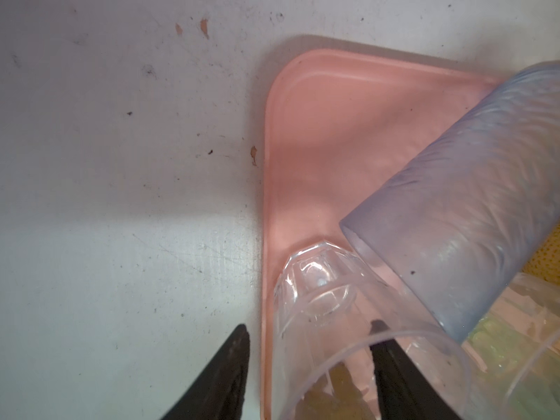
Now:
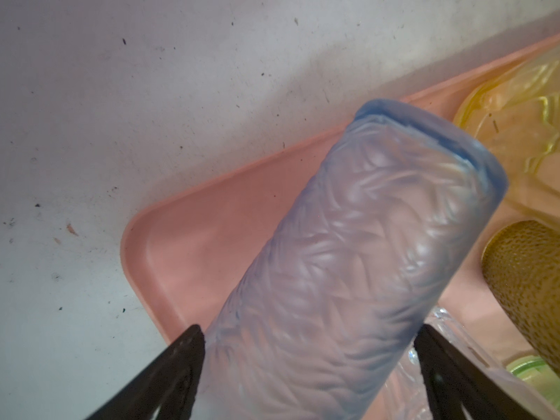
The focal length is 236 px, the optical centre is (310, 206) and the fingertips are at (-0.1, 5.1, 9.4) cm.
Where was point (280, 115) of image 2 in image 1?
[444, 46]
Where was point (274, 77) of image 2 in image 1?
[454, 15]
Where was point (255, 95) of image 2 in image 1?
[436, 18]
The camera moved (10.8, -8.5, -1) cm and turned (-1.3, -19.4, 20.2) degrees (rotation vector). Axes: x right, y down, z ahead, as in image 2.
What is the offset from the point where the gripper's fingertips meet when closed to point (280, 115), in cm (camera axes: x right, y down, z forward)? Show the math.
In image 1: (444, 46)
Lens distortion: small
With the camera's turn undone = (444, 46) rotated by (1.3, 19.4, -20.2) degrees = (488, -68)
Parallax in x = 488 − 280 = 208 px
Pixels from centre = 488 − 310 = 178 px
Depth = (focal length × move right − pixels from centre × move ahead) / parallax = (236 × 10.8 − 178 × (-1)) / 208 = (2548.8 − (-178)) / 208 = 2726.8 / 208 = 13.1 cm
Right of the camera ≈ -1.6 cm
Down from the camera ≈ -4.8 cm
Offset = (right, down, depth) − fingertips = (-1.6, -4.8, 13.1) − (-0.1, 5.1, 9.4) = (-1.5, -9.9, 3.7) cm
Would closing now pinch that exact spot? no
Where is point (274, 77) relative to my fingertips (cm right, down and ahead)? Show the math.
In image 1: (454, 15)
Lens distortion: small
With the camera's turn undone = (454, 15) rotated by (1.3, 19.4, -20.2) degrees = (488, -113)
Parallax in x = 488 − 274 = 214 px
Pixels from centre = 488 − 310 = 178 px
Depth = (focal length × move right − pixels from centre × move ahead) / parallax = (236 × 10.8 − 178 × (-1)) / 214 = (2548.8 − (-178)) / 214 = 2726.8 / 214 = 12.7 cm
Right of the camera ≈ -1.9 cm
Down from the camera ≈ -6.4 cm
Offset = (right, down, depth) − fingertips = (-1.9, -6.4, 12.7) − (-0.1, 5.1, 9.4) = (-1.8, -11.5, 3.3) cm
Would closing now pinch that exact spot? no
